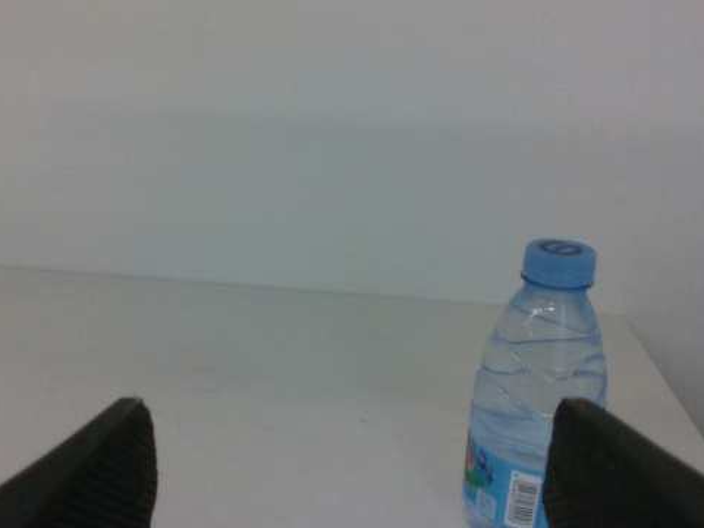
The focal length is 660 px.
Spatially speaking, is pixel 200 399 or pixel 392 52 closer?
pixel 200 399

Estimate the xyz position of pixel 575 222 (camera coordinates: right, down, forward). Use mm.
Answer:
(206, -39, 625)

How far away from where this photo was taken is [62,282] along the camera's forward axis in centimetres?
64.3

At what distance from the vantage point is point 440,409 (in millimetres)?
481

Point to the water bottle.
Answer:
[534,396]

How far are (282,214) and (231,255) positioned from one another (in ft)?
0.233

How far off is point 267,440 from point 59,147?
38.9 centimetres

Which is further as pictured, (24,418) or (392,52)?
(392,52)

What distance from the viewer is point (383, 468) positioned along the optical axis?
414 mm

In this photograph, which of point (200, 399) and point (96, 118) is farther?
point (96, 118)

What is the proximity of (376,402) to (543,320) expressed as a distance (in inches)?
7.79

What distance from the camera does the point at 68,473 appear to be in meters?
0.085

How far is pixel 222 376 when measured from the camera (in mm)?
504

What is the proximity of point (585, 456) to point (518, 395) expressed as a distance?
0.223 meters

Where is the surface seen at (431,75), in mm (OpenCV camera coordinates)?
(70, -165, 587)

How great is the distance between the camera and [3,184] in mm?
661

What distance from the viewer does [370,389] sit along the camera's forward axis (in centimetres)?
50.1

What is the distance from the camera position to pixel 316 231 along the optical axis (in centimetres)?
65.1
